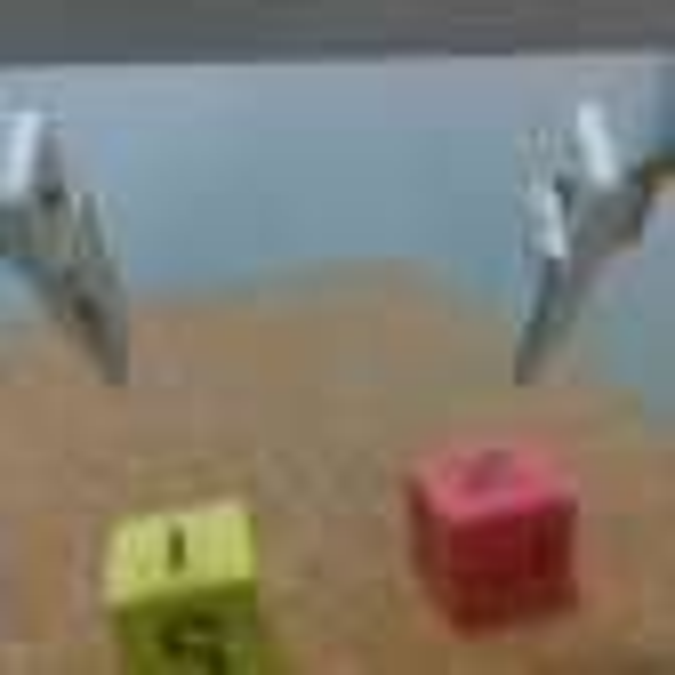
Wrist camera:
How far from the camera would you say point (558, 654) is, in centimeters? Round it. It's 21 cm away.
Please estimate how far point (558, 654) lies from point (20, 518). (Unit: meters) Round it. It's about 0.18 m.
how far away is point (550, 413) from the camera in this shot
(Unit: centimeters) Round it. Depth: 34 cm.
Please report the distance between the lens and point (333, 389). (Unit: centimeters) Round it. Roughly 38 cm from the viewpoint.
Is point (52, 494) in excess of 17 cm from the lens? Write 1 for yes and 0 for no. 1
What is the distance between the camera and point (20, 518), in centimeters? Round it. Somewhere near 29 cm.
